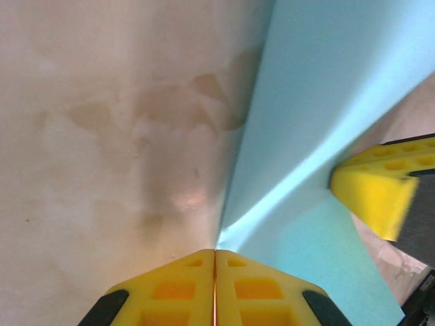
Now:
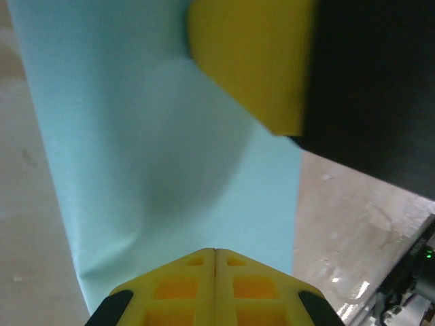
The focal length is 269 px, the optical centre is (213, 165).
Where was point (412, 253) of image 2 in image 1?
[422, 289]
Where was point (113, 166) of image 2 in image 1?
[235, 182]
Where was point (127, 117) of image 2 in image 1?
[247, 150]
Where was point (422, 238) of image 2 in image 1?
[431, 275]
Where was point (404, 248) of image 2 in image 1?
[415, 283]
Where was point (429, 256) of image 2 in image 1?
out of view
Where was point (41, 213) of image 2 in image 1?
[194, 211]
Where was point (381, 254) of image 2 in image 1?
[395, 284]
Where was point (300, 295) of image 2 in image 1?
on the gripper
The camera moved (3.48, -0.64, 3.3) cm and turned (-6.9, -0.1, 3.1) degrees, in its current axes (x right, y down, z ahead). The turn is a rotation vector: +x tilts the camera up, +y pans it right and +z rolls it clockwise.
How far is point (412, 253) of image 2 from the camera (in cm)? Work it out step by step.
In image 1: (422, 289)
Lens distortion: small
Without the rotation = (422, 289) rotated by (6.9, 0.1, -3.1) degrees = (419, 241)
Parallax in y = 241 − 253 = -12 px
Pixels from centre = 241 − 165 = 76 px
Depth = (focal length × move down − pixels from centre × move ahead) ÷ parallax = (269 × (-0.64) − 76 × 3.3) ÷ (-12) = (-172.16 − 250.8) ÷ (-12) = -422.96 ÷ (-12) = 35.2 cm
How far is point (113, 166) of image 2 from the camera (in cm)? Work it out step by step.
In image 1: (235, 182)
Lens distortion: small
Without the rotation = (235, 182) rotated by (6.9, 0.1, -3.1) degrees = (235, 148)
Parallax in x = 235 − 113 = 122 px
Pixels from centre = 235 − 213 = 22 px
Depth = (focal length × move right − pixels from centre × move ahead) ÷ parallax = (269 × 3.48 − 22 × 3.3) ÷ 122 = (936.12 − 72.6) ÷ 122 = 863.52 ÷ 122 = 7.1 cm
